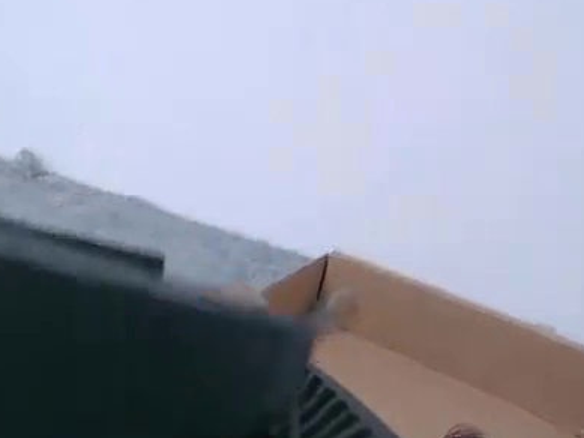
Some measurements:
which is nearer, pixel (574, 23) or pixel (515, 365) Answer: pixel (515, 365)
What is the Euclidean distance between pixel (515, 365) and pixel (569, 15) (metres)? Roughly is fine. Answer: 0.21
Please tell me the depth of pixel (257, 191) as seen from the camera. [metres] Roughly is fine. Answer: 0.49
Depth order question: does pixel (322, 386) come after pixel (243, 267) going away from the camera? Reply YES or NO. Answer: NO
